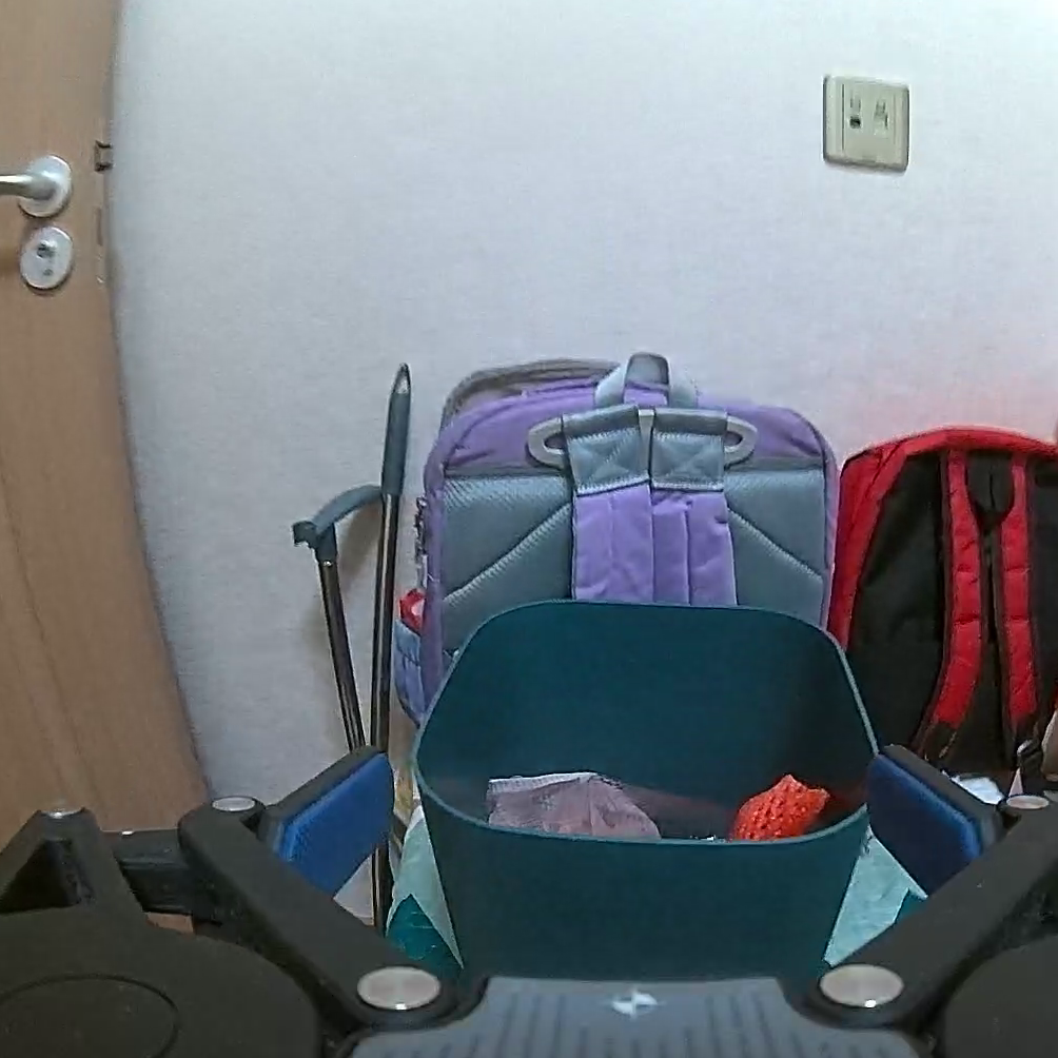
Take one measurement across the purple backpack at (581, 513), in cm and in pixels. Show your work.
Actual size ≈ 30.8 cm
Endpoints: (417, 551), (832, 456)
Size in the image = √((832 - 417)² + (551 - 456)²) = 426 px
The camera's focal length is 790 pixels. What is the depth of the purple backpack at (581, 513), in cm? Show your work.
Distance = focal length · actual size / size in the image = 790 · 30.8 / 426 = 57.1 cm
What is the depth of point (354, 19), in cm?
55.7
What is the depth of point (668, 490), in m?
0.531
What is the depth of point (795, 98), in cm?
62.2
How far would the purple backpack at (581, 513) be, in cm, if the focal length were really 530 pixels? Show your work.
Distance = focal length · actual size / size in the image = 530 · 30.8 / 426 = 38.3 cm
